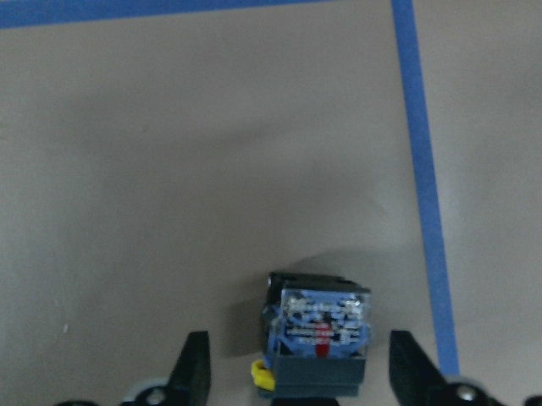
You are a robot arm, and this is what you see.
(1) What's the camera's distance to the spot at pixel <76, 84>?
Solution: 14.8cm.
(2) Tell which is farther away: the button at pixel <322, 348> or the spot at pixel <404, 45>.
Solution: The spot at pixel <404, 45>.
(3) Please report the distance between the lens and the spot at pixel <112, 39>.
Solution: 15.0cm.
